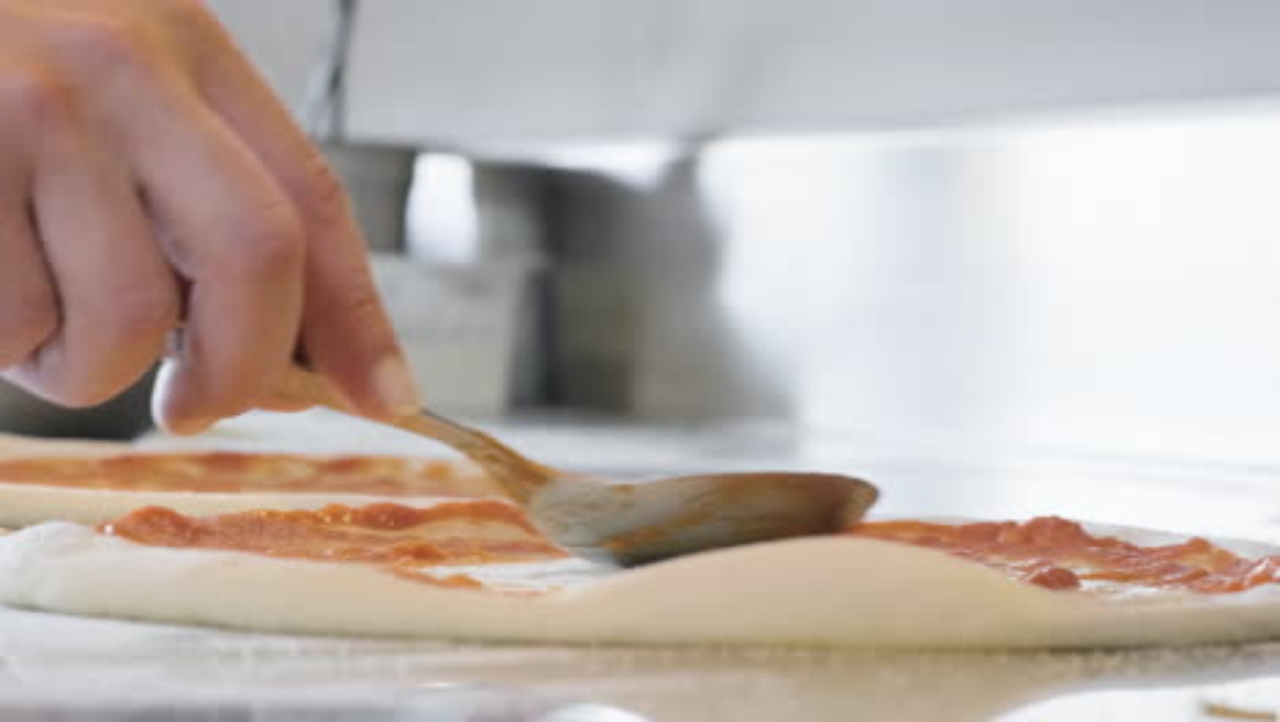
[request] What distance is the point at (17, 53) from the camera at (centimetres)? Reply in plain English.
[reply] The z-distance from the camera to the point at (17, 53) is 61.5 centimeters.
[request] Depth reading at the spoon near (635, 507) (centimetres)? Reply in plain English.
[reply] Measured from the camera, the spoon near (635, 507) is 68.9 centimeters away.
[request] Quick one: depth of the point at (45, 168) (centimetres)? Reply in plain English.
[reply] From the look of it, the point at (45, 168) is 60.5 centimeters from the camera.
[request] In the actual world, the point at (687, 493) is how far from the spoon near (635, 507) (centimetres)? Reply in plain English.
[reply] The segment joining the point at (687, 493) and the spoon near (635, 507) has a length of 1.2 centimeters.
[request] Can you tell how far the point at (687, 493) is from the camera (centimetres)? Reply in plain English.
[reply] Seen from the camera, the point at (687, 493) lies at a depth of 69.0 centimeters.
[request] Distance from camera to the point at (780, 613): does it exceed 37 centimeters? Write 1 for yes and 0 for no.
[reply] 1
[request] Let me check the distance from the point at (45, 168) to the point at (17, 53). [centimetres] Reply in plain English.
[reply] distance from the point at (45, 168) to the point at (17, 53) is roughly 2.7 centimeters
